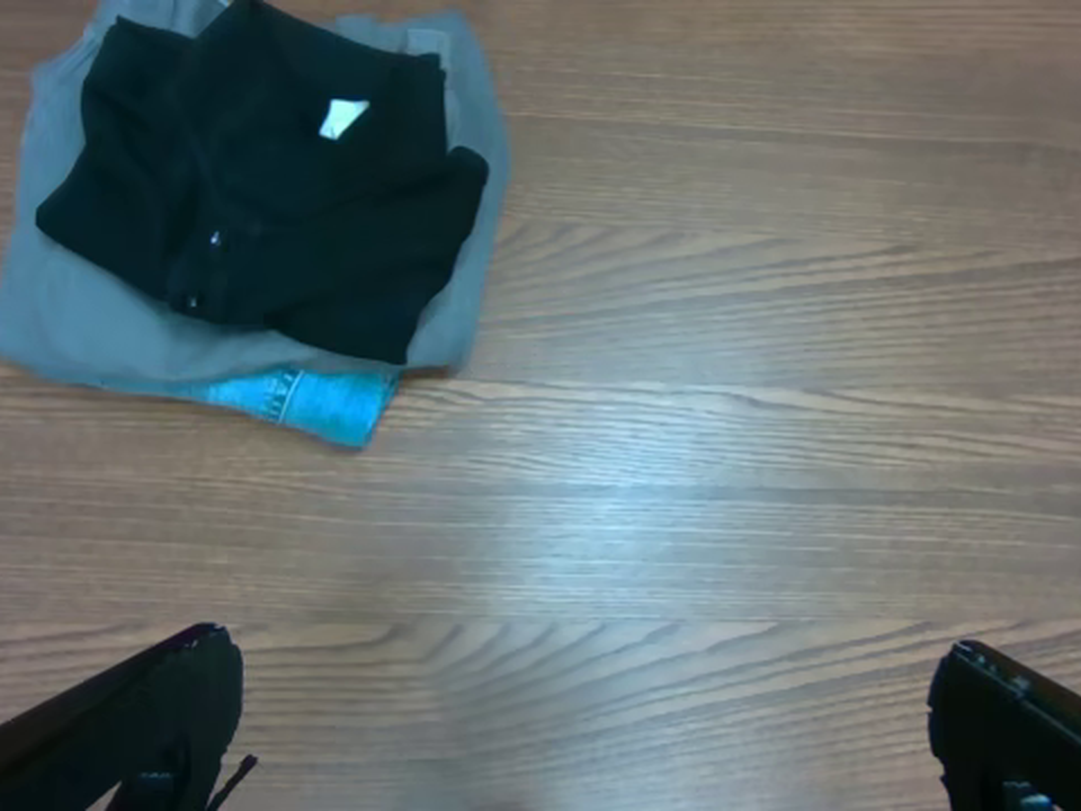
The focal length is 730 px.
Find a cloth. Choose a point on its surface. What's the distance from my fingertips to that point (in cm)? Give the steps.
Where the fingertips would meet: at (582, 667), depth ≈ 9.5 cm
Cloth: at (280, 226), depth ≈ 39.6 cm
Ahead = object depth − fingertip depth = 39.6 − 9.5 = 30.1 cm
Right of the fingertips ≈ -16.7 cm
Down from the fingertips ≈ -13.2 cm
Straight-line distance = √(ahead² + right² + down²) = √(30.1² + (-16.7)² + (-13.2)²) = 36.9 cm
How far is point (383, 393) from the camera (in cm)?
45.3
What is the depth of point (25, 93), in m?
0.52
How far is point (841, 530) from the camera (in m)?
0.51
